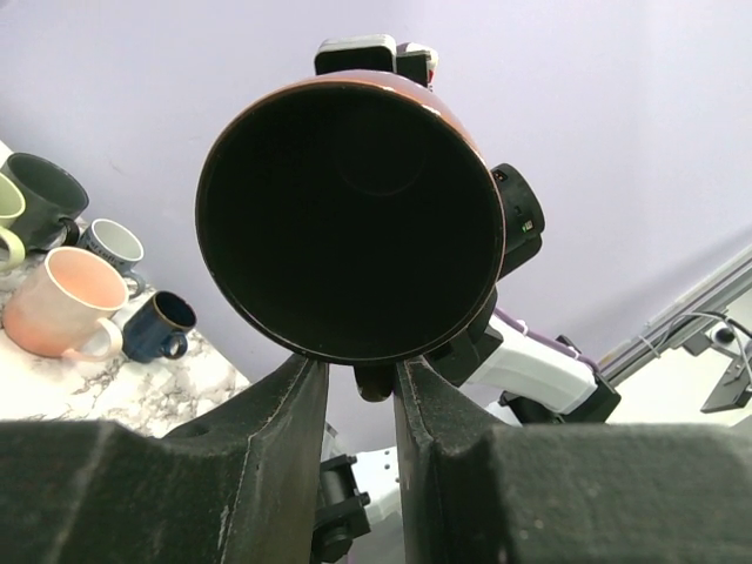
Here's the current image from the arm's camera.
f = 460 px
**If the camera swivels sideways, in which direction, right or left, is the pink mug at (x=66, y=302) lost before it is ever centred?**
right

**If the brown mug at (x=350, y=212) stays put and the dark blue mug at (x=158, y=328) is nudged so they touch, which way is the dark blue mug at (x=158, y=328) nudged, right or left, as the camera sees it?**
right

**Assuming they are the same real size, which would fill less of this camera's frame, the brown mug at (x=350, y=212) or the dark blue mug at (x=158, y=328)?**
the dark blue mug

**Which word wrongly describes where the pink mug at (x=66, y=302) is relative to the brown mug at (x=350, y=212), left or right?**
right

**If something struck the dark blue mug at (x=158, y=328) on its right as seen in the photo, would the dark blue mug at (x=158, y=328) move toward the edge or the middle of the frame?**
the edge

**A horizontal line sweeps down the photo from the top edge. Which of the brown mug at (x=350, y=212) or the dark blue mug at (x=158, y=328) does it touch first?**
the brown mug

